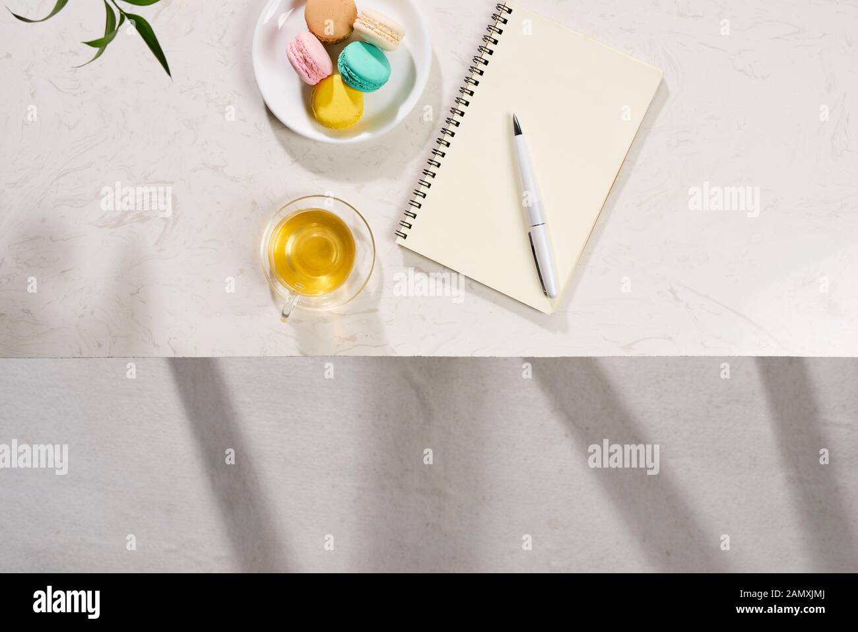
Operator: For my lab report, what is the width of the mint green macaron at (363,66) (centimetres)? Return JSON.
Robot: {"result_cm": 4.0}
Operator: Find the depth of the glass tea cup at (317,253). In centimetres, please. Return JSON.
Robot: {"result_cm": 72.1}
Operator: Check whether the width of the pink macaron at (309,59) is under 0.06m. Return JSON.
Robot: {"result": true}
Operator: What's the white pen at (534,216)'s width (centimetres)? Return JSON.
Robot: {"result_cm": 1.1}
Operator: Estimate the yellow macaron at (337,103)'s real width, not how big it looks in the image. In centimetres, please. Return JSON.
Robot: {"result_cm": 4.1}
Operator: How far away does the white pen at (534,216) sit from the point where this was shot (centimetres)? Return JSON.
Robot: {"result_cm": 72.0}
